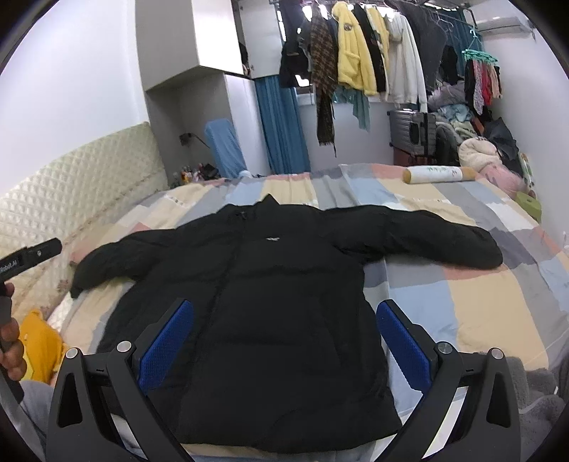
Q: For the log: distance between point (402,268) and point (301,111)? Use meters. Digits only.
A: 2.061
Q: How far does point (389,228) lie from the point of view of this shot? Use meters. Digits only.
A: 0.426
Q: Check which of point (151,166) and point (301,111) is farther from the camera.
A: point (301,111)
